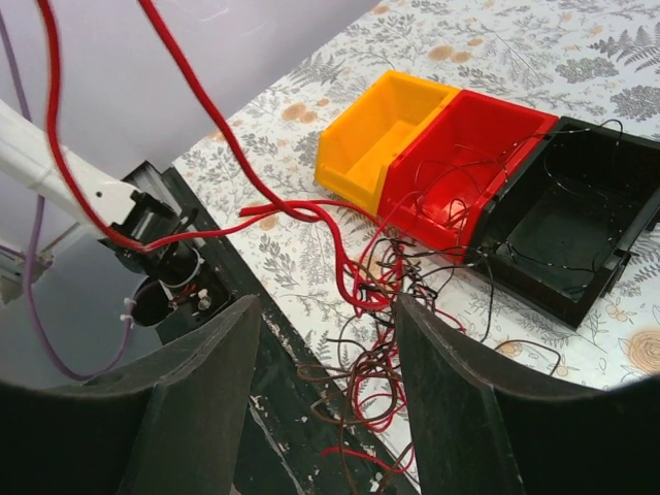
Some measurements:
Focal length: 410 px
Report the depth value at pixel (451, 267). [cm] 45.2 centimeters
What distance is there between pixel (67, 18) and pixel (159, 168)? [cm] 28.5 centimeters
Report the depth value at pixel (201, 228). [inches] 25.1 inches
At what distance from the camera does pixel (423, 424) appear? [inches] 4.0 inches
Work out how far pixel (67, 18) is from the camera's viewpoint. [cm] 59.9 centimeters
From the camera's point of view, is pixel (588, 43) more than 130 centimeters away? no
